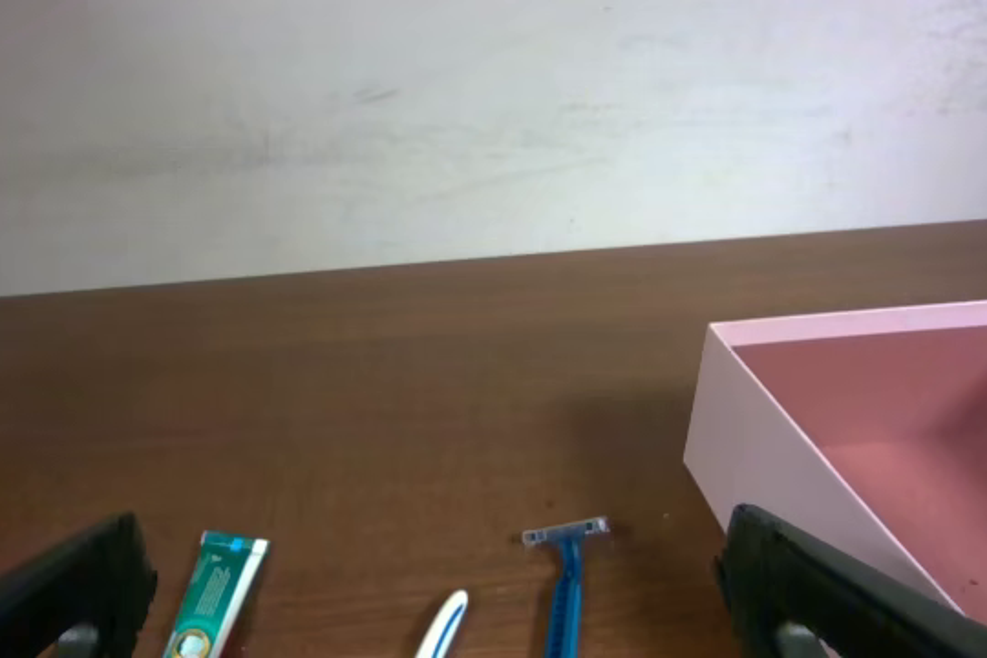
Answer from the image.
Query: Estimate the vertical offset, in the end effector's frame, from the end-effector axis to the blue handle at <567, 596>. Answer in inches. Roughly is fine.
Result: Down 6 in.
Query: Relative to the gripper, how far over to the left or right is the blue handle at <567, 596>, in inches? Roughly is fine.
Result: Right 2 in.
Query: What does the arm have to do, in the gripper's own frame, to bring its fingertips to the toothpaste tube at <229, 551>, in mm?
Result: Left 107 mm; down 161 mm; forward 149 mm.
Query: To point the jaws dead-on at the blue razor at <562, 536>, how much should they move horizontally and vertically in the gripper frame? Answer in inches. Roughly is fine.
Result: Right 2 in; down 6 in.
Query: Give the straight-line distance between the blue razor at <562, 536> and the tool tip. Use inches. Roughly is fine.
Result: 9 in.
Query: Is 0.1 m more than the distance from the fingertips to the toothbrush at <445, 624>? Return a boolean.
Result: False
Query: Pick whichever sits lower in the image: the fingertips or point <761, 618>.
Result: Point <761, 618>.
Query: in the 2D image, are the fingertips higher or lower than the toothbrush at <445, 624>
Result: Higher.
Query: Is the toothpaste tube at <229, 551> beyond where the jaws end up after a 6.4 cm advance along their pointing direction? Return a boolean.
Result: True
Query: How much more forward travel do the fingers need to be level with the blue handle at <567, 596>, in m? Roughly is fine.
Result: 0.12 m.
